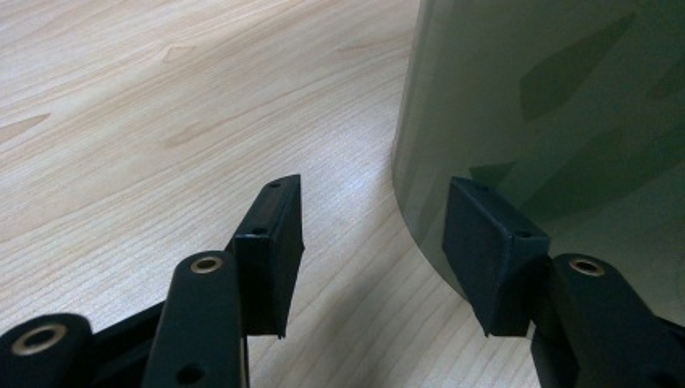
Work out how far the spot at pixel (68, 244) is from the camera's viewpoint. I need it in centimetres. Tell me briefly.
14.3 cm or so.
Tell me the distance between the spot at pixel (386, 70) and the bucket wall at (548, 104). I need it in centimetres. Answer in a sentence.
It's about 15.4 cm.
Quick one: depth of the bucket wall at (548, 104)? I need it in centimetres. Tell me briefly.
Around 7.2 cm.
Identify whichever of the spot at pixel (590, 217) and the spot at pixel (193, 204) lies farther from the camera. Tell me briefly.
The spot at pixel (193, 204), by depth.
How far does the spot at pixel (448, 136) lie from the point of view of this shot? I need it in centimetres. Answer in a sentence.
That's 9.7 cm.
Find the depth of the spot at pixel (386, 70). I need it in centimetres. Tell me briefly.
Roughly 21.4 cm from the viewpoint.
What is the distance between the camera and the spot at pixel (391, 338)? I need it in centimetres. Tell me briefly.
About 13.6 cm from the camera.
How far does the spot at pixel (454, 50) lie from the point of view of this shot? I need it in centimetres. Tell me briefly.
Somewhere near 8.4 cm.
